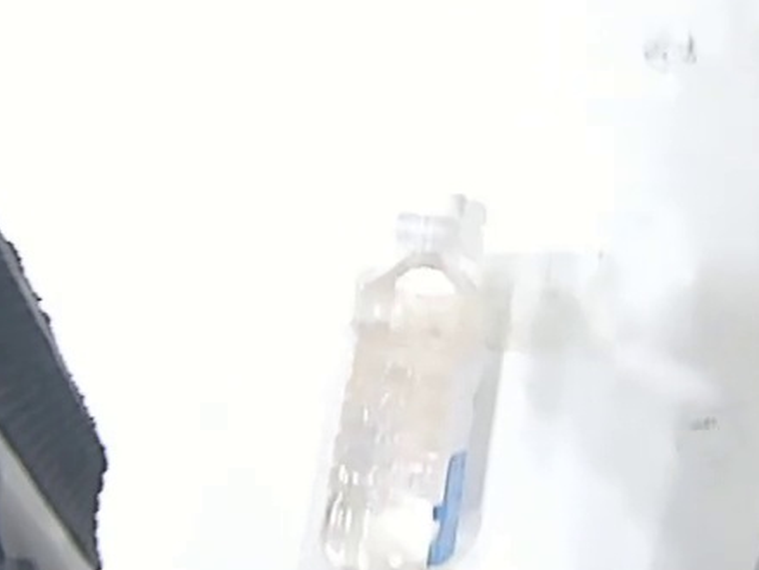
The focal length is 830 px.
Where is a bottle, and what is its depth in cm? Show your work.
Pixel: (390, 529)
Edges: (343, 395), (473, 422)
Span in pixels = √((473 − 343)² + (422 − 395)²) = 133 px
True span ≈ 6.4 cm
Distance = focal length × true span / span in pixels = 830 × 6.4 / 133 = 39.9 cm
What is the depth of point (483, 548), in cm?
38.3
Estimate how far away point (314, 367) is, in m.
0.400
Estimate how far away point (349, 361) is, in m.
0.397
